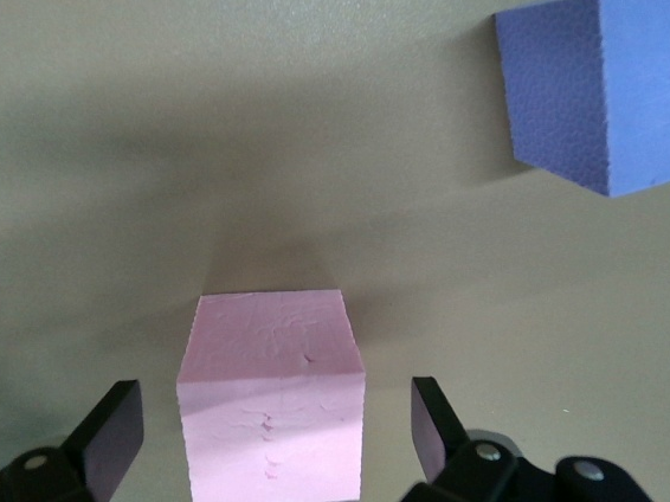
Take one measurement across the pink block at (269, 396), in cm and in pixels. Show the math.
True span: about 5.9 cm
Edge pixels: (178, 396), (362, 396)
Apparent span = 362 - 178 = 184 px
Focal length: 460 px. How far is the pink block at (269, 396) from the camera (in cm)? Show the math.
Distance from the camera = focal length * true span / apparent span = 460 * 5.9 / 184 = 14.8 cm
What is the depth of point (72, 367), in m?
0.206
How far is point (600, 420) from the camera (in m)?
0.244
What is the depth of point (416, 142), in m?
0.184
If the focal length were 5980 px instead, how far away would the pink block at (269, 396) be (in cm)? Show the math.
Distance from the camera = focal length * true span / apparent span = 5980 * 5.9 / 184 = 191.8 cm
